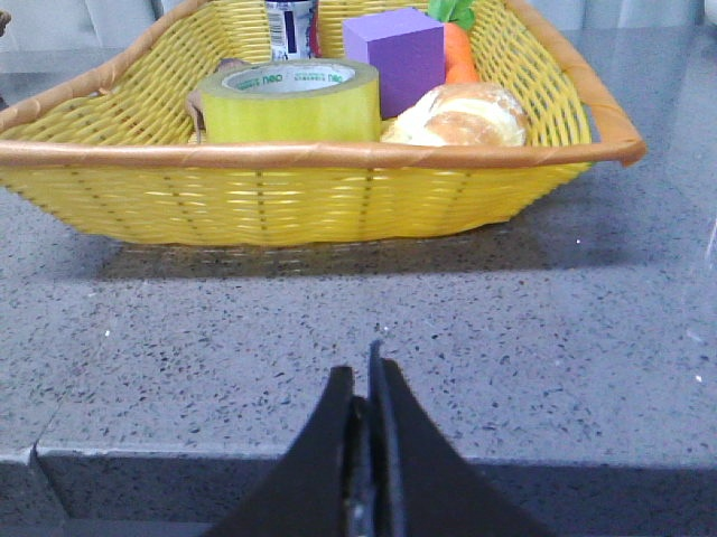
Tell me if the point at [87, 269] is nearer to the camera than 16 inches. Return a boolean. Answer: true
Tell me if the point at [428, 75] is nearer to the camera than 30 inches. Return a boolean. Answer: true
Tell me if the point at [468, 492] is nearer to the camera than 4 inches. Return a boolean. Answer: true
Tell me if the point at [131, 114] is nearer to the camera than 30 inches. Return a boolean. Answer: true
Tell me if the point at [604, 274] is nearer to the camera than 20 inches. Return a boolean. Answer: true
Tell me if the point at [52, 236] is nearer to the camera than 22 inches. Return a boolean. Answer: true
